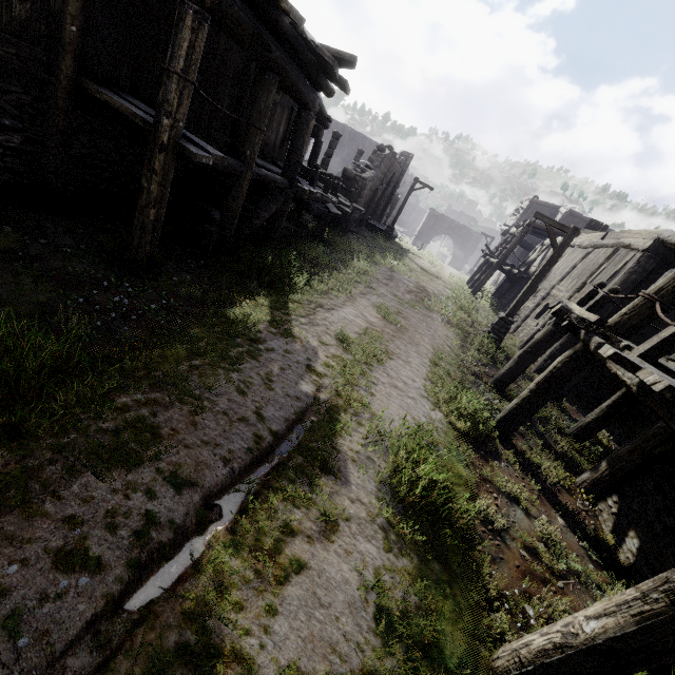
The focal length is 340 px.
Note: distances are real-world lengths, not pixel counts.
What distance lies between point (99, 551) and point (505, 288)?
26052mm

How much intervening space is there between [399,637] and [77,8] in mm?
9329

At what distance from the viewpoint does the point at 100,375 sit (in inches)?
143

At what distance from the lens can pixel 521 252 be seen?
30062 mm

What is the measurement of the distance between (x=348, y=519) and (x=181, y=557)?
5.41ft

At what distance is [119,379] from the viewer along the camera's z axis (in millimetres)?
3750

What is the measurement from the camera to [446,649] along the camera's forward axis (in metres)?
3.04

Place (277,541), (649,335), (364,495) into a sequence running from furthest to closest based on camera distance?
(649,335) → (364,495) → (277,541)

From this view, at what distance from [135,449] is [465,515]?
3.99 meters

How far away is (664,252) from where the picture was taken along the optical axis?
10.7m

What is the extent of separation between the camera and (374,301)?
34.9ft

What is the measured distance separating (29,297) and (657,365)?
8350mm

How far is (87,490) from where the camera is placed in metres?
2.73

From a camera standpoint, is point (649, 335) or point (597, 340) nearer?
point (597, 340)

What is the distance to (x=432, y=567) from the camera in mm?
3645

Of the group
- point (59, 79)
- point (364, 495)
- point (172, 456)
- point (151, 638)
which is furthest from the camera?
point (59, 79)

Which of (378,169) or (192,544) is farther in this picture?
(378,169)

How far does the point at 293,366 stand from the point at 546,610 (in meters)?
4.52

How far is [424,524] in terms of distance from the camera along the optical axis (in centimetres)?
386

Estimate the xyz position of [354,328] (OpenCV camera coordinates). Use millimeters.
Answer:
(411, -212, 7977)

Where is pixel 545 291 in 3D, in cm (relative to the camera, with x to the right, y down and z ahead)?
(1002, -221, 1623)

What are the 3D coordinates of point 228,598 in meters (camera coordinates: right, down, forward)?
(-0.82, 1.96, 2.53)

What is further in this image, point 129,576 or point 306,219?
point 306,219
